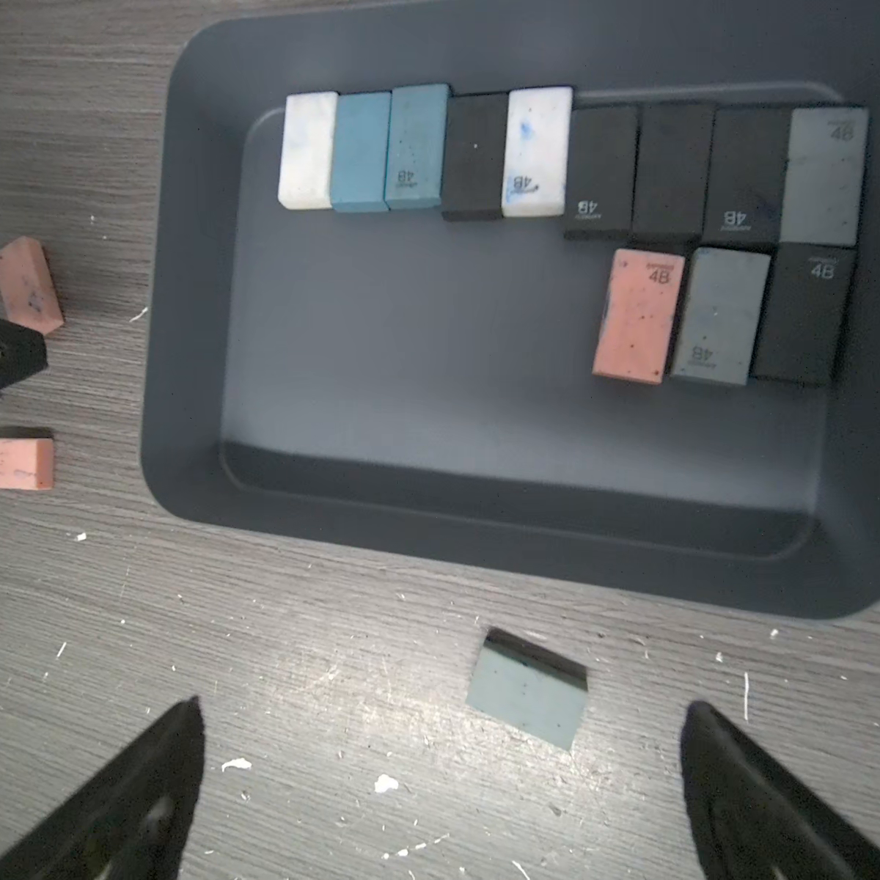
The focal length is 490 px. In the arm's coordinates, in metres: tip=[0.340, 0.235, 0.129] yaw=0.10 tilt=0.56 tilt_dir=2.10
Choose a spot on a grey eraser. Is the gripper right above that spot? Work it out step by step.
Grey eraser: pixel (526, 697)
Going straight down, the gripper lands at: (525, 584)
Offset right in the picture ≈ 0.002 m
Offset up in the picture ≈ -0.040 m
Picture right, in the arm's axes = (cos(yaw), sin(yaw)) = (cos(0.10), sin(0.10)) = (0.995, 0.100)
Picture up, in the arm's axes = (-sin(yaw), cos(yaw)) = (-0.100, 0.995)
Move = offset right × picture right + offset up × picture up = 0.002 × (0.995, 0.100) + (-0.040) × (-0.100, 0.995) = (0.006, -0.040) m
Goal = tip + move = (0.340, 0.235) + (0.006, -0.040) = (0.346, 0.195) m
Distance to move = √(0.006² + (-0.040)²) = 0.040 m
Lined up (within 0.02 m)? 0.040 ≥ 0.02, so no
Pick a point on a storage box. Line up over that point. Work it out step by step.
Storage box: pixel (183, 306)
Going straight down, the gripper lands at: (525, 584)
Offset right in the picture ≈ -0.142 m
Offset up in the picture ≈ 0.109 m
Picture right, in the arm's axes = (cos(yaw), sin(yaw)) = (cos(0.10), sin(0.10)) = (0.995, 0.100)
Picture up, in the arm's axes = (-sin(yaw), cos(yaw)) = (-0.100, 0.995)
Move = offset right × picture right + offset up × picture up = -0.142 × (0.995, 0.100) + 0.109 × (-0.100, 0.995) = (-0.152, 0.094) m
Goal = tip + move = (0.340, 0.235) + (-0.152, 0.094) = (0.188, 0.329) m
Distance to move = √((-0.152)² + 0.094²) = 0.179 m
Lined up before the move (within 0.02 m)? 0.179 ≥ 0.02, so no
